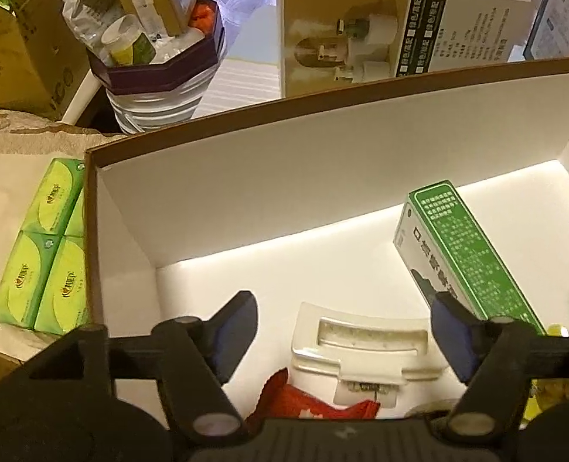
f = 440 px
(1) From the camera, how far is the white appliance carton @ [391, 3]? Don't use digits.
Solution: Twenty-six centimetres.
(2) From the camera, how far is the red packet @ [307, 401]? Don't use digits.
Solution: Twenty-one centimetres.
(3) From the camera, how far is the hair clip @ [365, 352]? Don't use digits.
Solution: Twenty-three centimetres.
(4) From the camera, how far is pixel [535, 99]? Don't use digits.
Solution: Twenty-four centimetres.
(5) From the camera, how far is pixel [119, 33]? Don't use digits.
Solution: Seventy-four centimetres.
(6) From the camera, how far is pixel [383, 91]? Don't use digits.
Solution: Twenty-one centimetres.
(7) Give an estimate of the distance between the hair clip @ [365, 352] and the red packet @ [307, 401]. Don't use digits.
Solution: Four centimetres.
